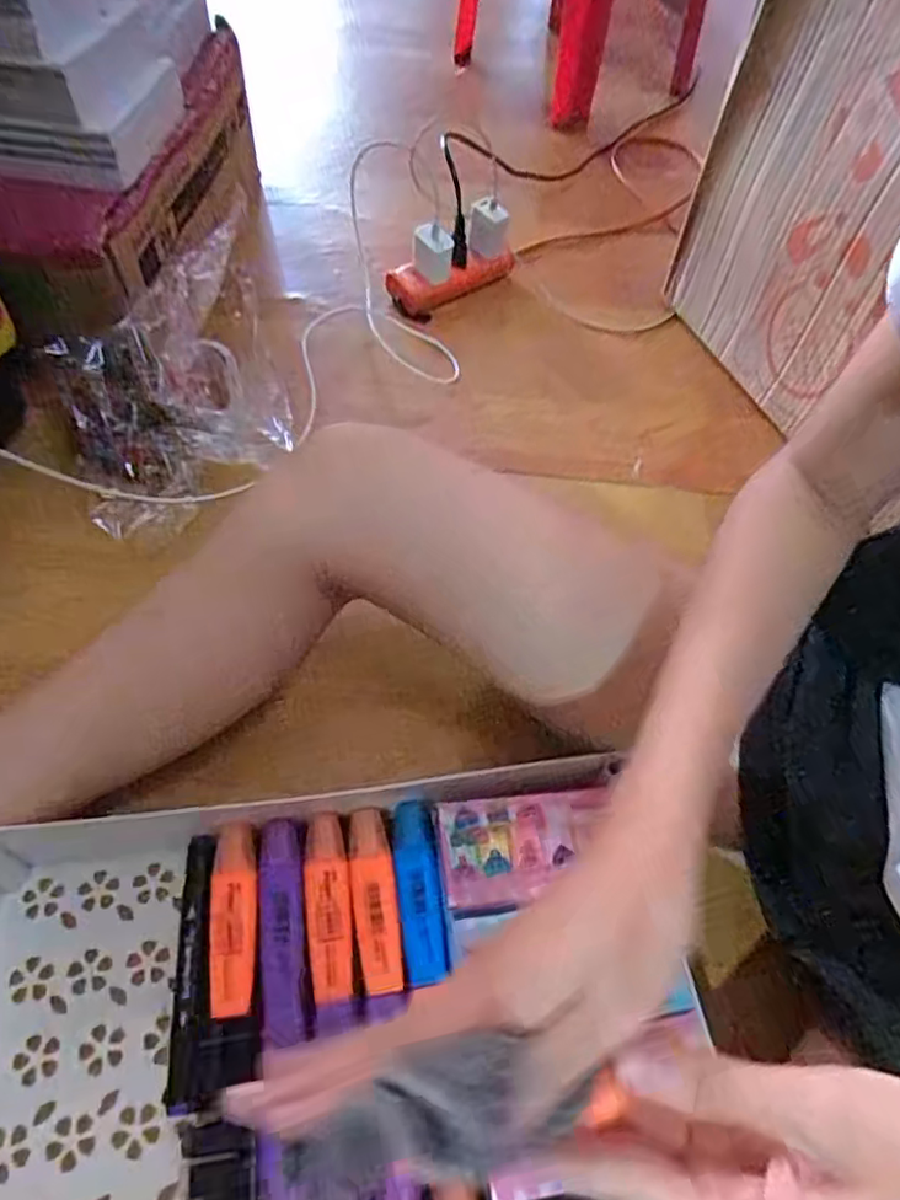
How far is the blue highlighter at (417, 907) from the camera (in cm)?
44.0
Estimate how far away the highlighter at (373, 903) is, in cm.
44.6
